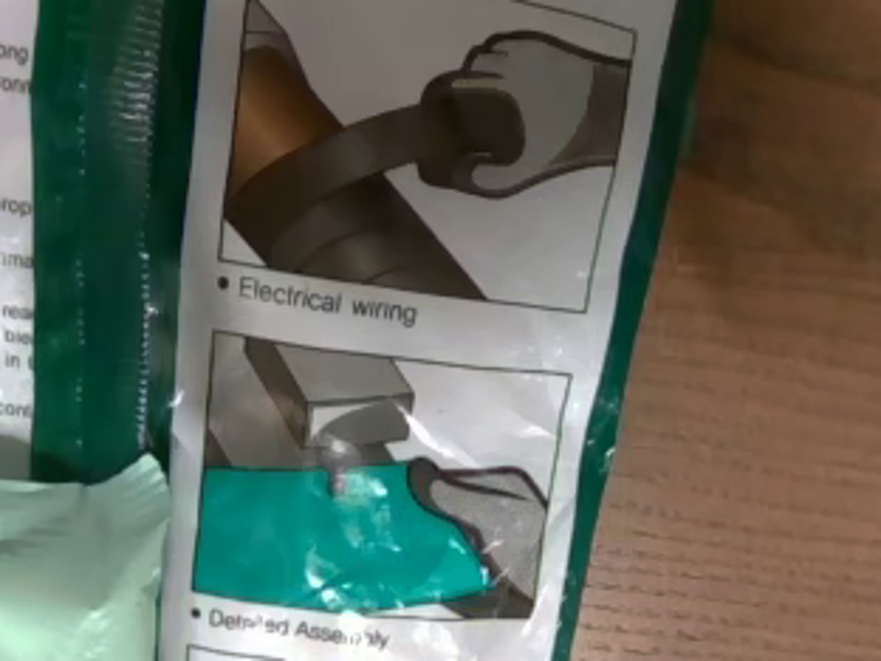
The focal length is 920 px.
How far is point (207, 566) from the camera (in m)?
0.129
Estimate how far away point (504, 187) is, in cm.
12.2
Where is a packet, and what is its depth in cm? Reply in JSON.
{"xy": [444, 74], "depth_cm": 11.7}
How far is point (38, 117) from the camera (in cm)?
11.5
